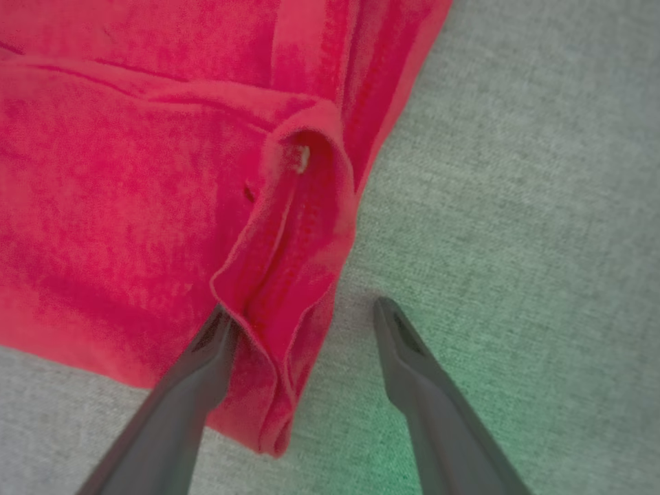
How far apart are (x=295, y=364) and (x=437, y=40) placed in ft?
0.332

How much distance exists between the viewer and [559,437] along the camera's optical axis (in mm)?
107

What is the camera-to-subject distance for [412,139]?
0.101 metres

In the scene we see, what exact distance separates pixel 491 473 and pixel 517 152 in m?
0.083

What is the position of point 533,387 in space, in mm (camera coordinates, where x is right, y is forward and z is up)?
(61, 106, -42)

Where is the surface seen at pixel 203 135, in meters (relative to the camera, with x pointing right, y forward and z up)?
(-0.034, 0.088, 0.030)

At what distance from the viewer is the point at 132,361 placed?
89 mm

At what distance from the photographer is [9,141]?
3.40 inches

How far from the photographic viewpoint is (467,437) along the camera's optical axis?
0.071 m

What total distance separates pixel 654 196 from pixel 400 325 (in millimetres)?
89

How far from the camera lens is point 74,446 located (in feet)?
0.333

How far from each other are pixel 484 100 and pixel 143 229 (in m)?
0.105

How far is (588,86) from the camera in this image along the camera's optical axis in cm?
10.5

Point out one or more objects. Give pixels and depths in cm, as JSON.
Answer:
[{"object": "garment", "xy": [69, 172], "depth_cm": 8.8}]

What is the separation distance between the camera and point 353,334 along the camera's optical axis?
10.2 centimetres
